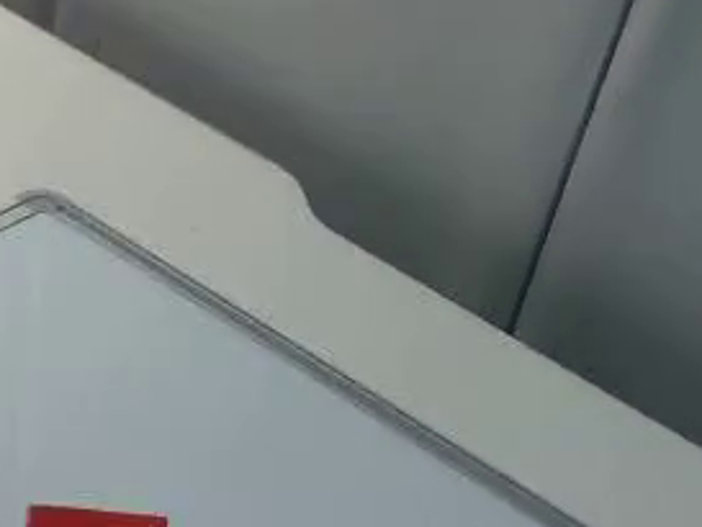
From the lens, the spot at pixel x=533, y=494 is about 0.747 meters away.
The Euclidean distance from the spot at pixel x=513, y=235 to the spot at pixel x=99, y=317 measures 0.258 meters.
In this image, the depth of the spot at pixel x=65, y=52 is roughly 0.999 meters.
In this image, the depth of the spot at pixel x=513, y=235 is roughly 0.913 meters.
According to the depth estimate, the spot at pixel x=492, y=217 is 0.917 meters from the camera.
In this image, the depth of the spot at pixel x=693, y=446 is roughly 0.818 meters.
